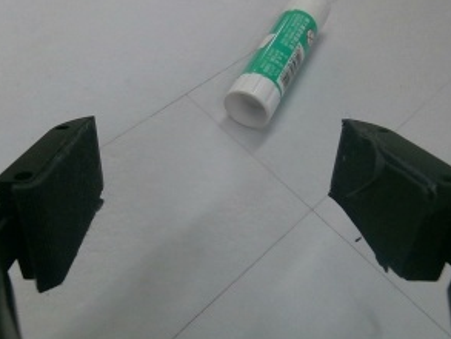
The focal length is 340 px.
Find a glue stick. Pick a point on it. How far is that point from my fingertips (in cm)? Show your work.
Where the fingertips would meet: at (210, 156), depth ≈ 10.8 cm
Glue stick: at (279, 56), depth ≈ 16.9 cm
Ahead = object depth - fingertip depth = 16.9 - 10.8 = 6.1 cm
Right of the fingertips ≈ 3.8 cm
Down from the fingertips ≈ -5.4 cm
Total distance = √(ahead² + right² + down²) = √(6.1² + 3.8² + (-5.4)²) = 9.0 cm
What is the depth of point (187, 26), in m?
0.218
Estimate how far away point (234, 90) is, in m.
0.162
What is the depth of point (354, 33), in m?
0.214
